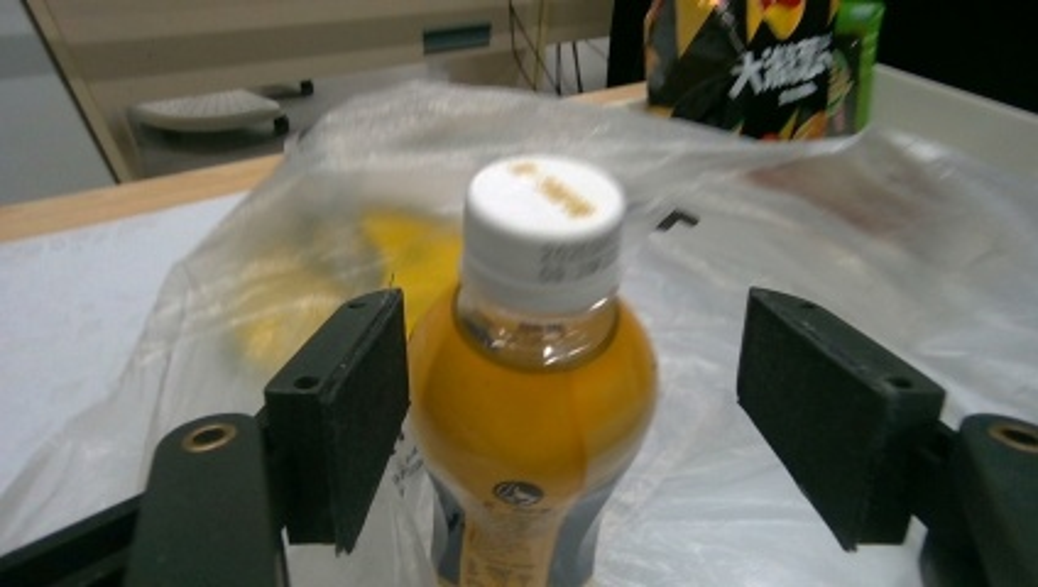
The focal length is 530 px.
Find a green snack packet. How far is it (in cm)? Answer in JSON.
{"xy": [845, 101], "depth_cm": 45.0}
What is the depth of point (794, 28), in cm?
31.2
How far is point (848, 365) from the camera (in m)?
0.07
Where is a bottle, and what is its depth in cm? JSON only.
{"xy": [532, 360], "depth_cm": 9.1}
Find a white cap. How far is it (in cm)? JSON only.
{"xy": [547, 201], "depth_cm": 8.7}
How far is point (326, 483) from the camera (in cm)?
7.1
